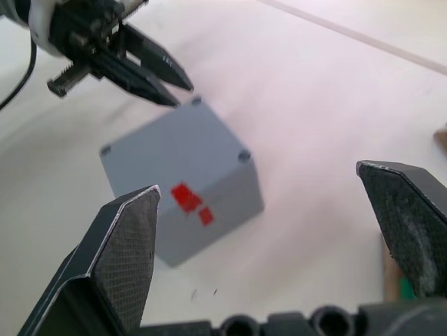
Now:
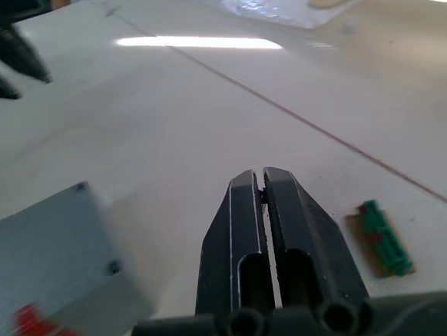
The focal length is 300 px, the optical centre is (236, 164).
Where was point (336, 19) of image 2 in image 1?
out of view
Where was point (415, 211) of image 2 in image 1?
out of view
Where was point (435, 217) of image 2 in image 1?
out of view
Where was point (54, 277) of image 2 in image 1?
[200, 165]
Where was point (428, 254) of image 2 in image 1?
out of view
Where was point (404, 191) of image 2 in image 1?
out of view
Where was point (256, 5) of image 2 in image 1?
out of view
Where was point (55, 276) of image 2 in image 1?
[201, 164]
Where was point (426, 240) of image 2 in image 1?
out of view
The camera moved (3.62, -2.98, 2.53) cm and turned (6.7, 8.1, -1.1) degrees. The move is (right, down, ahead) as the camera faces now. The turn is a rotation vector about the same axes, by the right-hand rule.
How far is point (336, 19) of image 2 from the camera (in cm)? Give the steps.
Match in image 1: out of view, so can't triangulate
Depth: about 46.4 cm
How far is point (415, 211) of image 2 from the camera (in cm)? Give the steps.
Match in image 1: out of view, so can't triangulate
Depth: about 21.0 cm
